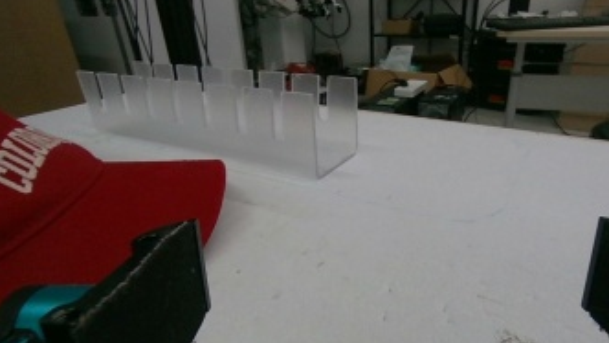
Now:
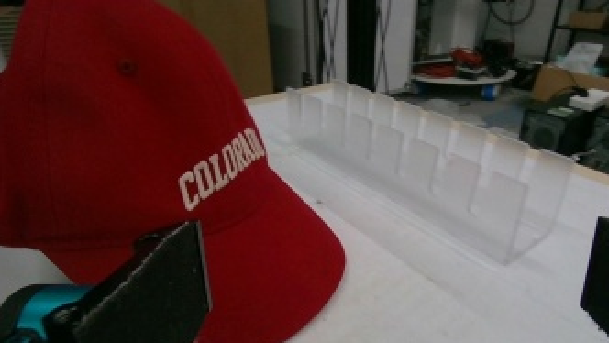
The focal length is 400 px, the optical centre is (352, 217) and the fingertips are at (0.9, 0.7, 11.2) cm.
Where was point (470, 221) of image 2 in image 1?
[280, 153]
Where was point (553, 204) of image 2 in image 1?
[352, 132]
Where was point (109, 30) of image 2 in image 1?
out of view
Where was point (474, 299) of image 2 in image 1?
[289, 207]
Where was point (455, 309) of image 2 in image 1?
[271, 217]
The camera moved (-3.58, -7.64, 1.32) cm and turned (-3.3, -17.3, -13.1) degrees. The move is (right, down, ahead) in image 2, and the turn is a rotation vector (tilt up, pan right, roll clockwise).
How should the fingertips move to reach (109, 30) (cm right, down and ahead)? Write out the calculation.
In image 1: out of view, so can't triangulate
Depth ≈ 18.4 cm
Right of the camera ≈ -11.3 cm
Down from the camera ≈ -8.7 cm
From the fingertips = (right, down, depth) − fingertips = (-11.3, -8.7, 18.4) − (0.9, 0.7, 11.2) = (-12.2, -9.4, 7.2) cm
Between the fingers? no
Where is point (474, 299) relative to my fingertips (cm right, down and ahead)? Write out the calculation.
In image 1: (289, 207)
Lens distortion: small
Corrected for the turn = (289, 207) rotated by (3.3, 17.3, 13.1) degrees = (416, 184)
Disparity in y = 184 − 299 = -115 px
Pixels from centre = 184 − 217 = -33 px
Depth = (focal length × move down − pixels from centre × move ahead) ÷ disparity = (400 × (-7.64) − (-33) × 1.32) ÷ (-115) = (-3056 − (-43.56)) ÷ (-115) = -3012.44 ÷ (-115) = 26.2 cm
Right of the camera = (x − centre x) × depth ÷ focal length = (474 − 352) × 26.2 ÷ 400 = 8.0 cm
Down from the camera = (y − centre y) × depth ÷ focal length = (299 − 217) × 26.2 ÷ 400 = 5.4 cm
From the fingertips = (right, down, depth) − fingertips = (8.0, 5.4, 26.2) − (0.9, 0.7, 11.2) = (7.1, 4.7, 15.0) cm
Between the fingers? no
